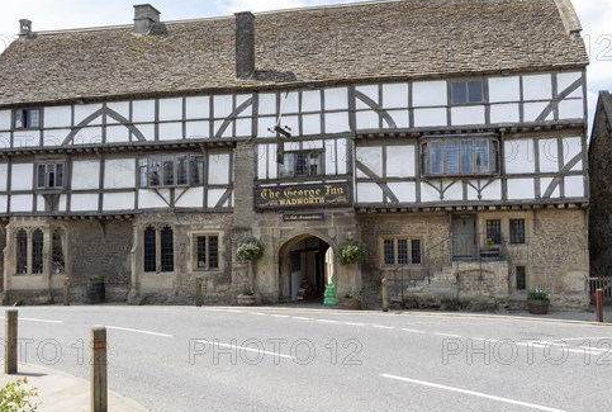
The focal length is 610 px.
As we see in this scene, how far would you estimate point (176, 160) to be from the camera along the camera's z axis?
82.0 feet

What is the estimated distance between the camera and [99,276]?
2626cm

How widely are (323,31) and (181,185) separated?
9.03 m

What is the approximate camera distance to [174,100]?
24938 millimetres

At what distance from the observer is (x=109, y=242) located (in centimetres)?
2673

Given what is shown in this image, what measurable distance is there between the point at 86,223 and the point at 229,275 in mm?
7086

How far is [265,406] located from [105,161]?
1895 cm

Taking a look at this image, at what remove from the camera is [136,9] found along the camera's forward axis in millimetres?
29213

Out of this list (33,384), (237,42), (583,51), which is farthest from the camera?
(237,42)

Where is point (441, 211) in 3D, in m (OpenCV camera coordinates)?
(5.07, 0.19, 22.85)

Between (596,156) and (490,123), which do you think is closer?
(490,123)

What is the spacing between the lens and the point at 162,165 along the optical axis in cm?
2525

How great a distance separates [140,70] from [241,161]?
669 centimetres

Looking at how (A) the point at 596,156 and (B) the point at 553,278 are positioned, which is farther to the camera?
(A) the point at 596,156

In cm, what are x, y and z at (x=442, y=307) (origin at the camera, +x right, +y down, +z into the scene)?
(499, 369, 2240)

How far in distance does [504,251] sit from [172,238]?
13099 millimetres

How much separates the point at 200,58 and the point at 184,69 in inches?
36.4

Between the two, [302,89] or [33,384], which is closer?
[33,384]

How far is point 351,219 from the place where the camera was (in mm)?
23011

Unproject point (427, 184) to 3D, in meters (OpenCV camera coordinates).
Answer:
(4.51, -0.80, 22.65)

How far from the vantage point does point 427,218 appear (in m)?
23.4

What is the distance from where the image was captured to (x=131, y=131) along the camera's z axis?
25310mm

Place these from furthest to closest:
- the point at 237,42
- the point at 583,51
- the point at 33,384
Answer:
the point at 237,42 → the point at 583,51 → the point at 33,384
